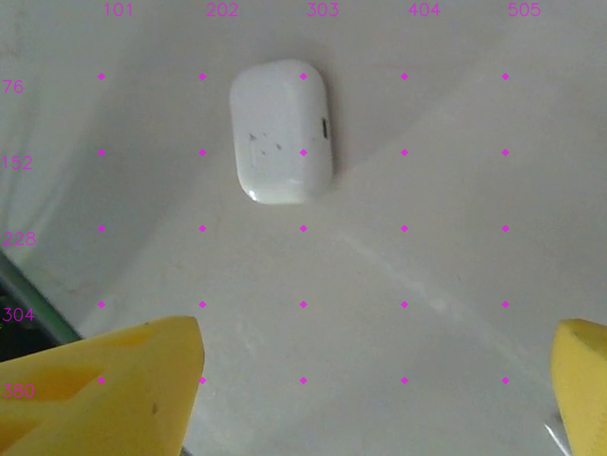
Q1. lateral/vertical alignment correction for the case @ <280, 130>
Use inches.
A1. 1.5 left / 0.2 up

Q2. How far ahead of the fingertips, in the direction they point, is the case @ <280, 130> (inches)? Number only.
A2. 4.3

